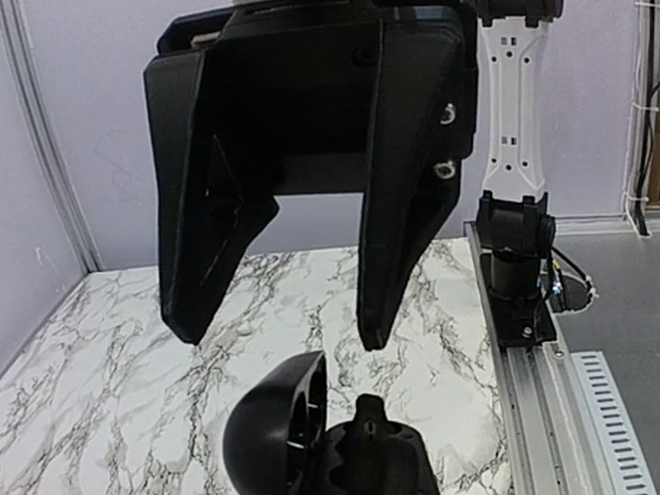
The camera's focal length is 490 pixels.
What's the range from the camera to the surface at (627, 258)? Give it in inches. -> It's 24.4 in away.
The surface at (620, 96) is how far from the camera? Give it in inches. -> That's 25.1 in.
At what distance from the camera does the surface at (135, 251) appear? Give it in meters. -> I'd estimate 0.916 m.
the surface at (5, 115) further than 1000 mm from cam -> No
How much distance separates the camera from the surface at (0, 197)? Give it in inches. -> Depth: 27.9 in.
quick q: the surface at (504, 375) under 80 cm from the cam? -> Yes
